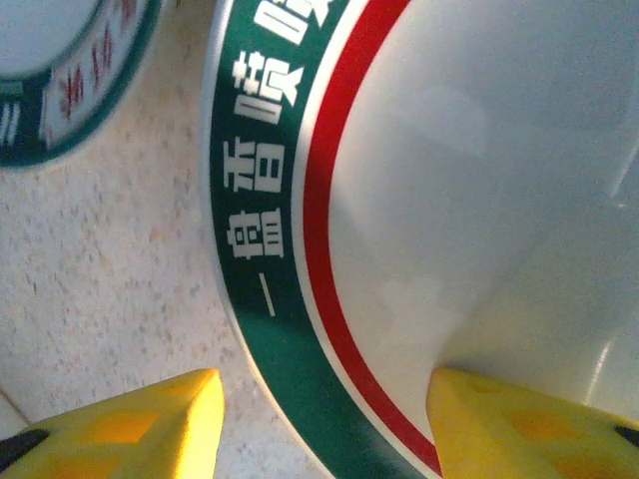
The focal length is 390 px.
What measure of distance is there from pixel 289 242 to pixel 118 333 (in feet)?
0.355

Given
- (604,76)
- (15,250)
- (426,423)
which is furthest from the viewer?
(15,250)

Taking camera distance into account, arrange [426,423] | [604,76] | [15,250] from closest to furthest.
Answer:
1. [604,76]
2. [426,423]
3. [15,250]

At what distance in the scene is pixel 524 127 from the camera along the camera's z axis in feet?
0.220

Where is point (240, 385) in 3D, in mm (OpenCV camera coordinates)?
(-28, 49, 134)

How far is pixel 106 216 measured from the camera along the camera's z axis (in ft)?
0.426

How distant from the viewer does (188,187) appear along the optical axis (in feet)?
0.357

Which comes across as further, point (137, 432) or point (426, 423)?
point (426, 423)

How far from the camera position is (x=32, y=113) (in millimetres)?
105

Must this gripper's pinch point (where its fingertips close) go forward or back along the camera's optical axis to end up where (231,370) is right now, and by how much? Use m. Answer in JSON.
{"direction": "forward", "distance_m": 0.040}

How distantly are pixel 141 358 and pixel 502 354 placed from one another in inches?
5.27

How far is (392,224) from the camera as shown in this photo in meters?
0.084

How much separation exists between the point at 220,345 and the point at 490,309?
86 millimetres

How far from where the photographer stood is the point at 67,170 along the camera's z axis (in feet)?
0.424

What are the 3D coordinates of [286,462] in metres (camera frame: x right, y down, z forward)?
(-0.013, 0.079, 0.140)

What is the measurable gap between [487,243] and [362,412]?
0.054m

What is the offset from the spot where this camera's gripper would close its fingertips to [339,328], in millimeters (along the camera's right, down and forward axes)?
(3, -14, 2)

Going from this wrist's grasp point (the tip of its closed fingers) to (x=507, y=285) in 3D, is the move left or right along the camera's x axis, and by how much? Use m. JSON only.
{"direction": "right", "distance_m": 0.038}

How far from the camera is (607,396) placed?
0.263ft

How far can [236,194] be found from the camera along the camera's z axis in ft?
0.263

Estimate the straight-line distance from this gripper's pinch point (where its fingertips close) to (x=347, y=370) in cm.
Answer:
0.8

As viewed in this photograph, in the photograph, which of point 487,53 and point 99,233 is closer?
point 487,53

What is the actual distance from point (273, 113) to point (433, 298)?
52 mm

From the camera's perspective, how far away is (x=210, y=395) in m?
0.083

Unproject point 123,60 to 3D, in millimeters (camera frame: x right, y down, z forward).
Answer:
(-40, -38, 79)
